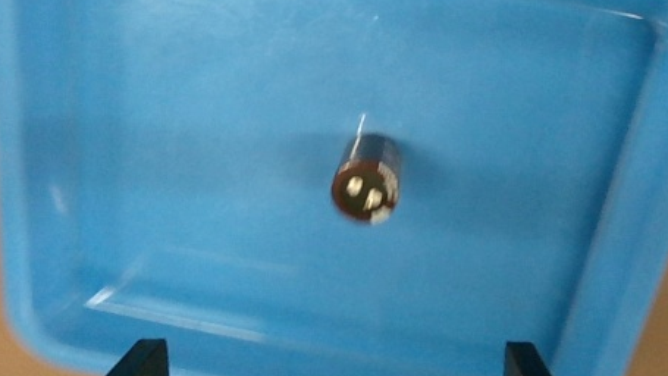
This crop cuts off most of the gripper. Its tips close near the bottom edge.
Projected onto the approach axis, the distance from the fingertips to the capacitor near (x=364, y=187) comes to 8 cm.
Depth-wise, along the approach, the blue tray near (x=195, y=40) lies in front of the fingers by 13 cm.
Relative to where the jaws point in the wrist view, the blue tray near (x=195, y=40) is 11 cm up.
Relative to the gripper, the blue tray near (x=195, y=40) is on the left.
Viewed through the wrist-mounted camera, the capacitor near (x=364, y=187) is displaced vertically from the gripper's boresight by 4 cm up.
